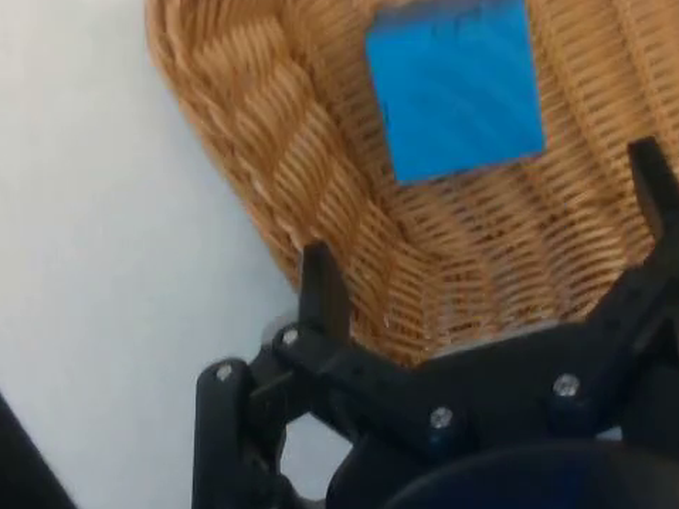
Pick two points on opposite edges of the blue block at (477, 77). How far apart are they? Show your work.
Actual size ≈ 4.9 cm
Opposite edges: (378, 100), (533, 65)
Size in the image = √((533 − 378)² + (100 − 65)²) = 159 px
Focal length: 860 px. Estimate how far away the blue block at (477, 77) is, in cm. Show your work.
Distance = focal length × actual size / size in the image = 860 × 4.9 / 159 = 26.5 cm
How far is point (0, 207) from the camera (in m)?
0.392
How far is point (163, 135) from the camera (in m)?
0.364
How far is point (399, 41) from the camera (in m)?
0.266
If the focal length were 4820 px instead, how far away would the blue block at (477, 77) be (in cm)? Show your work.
Distance = focal length × actual size / size in the image = 4820 × 4.9 / 159 = 148.5 cm
